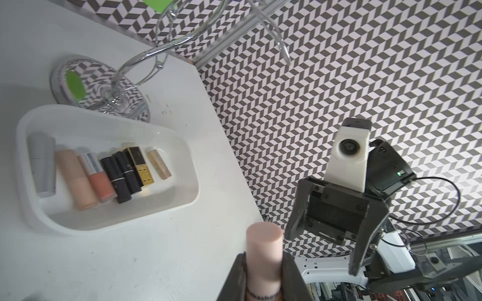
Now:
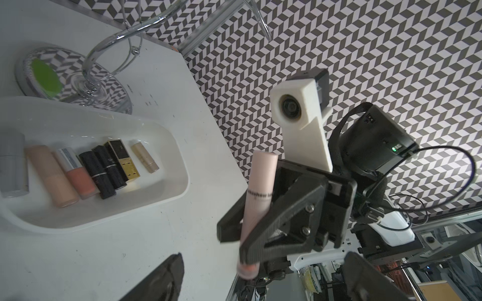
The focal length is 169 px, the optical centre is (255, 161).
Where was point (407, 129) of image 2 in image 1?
[411, 148]
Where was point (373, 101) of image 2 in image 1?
[378, 121]
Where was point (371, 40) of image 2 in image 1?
[377, 63]
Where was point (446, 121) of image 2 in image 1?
[449, 143]
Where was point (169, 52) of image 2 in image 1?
[185, 65]
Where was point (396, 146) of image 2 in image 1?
moved
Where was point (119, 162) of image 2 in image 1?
[136, 168]
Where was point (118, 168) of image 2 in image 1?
[135, 174]
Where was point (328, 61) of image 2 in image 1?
[335, 80]
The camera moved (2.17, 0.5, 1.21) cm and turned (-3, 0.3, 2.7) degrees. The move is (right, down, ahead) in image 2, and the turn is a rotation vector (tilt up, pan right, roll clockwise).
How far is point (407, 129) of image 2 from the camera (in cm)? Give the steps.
Same point in image 1: (411, 148)
Lens distortion: small
Corrected for the turn = (411, 148) rotated by (3, -0.3, -2.7) degrees = (409, 132)
Disparity in y = 132 − 129 = 3 px, too small to triangulate
Depth ≈ 61.2 cm
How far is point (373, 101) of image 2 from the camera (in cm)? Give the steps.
Same point in image 1: (378, 121)
Lens distortion: small
Corrected for the turn = (378, 121) rotated by (3, -0.3, -2.7) degrees = (376, 106)
Disparity in y = 106 − 101 = 5 px, too small to triangulate
Depth ≈ 61.4 cm
